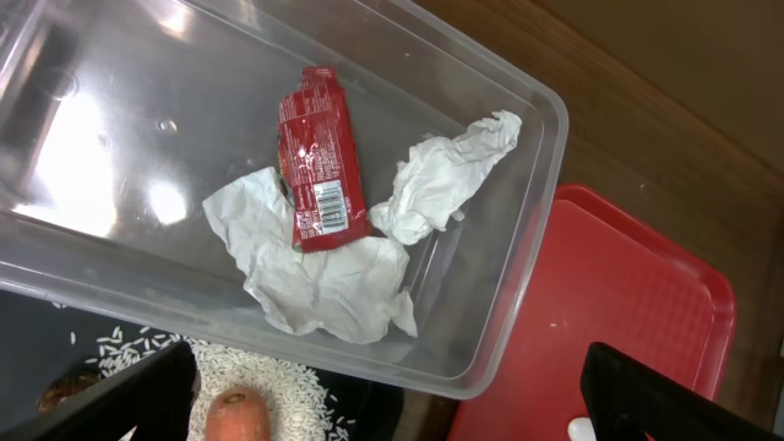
[request] Which side of the fingers is the red wrapper at [316, 152] on, and how far over?
[reply] 4.7 cm left
[request] How much do the fingers need to go left or right to get in line with the white napkin at [327, 289]?
[reply] 4.2 cm left
[request] The red wrapper at [316, 152]: still ahead of the fingertips after they advance 10 cm in the direction they face?
[reply] yes
[request] If I'm looking through this camera, how far away is the white napkin at [327, 289]?
[reply] 26.0 cm
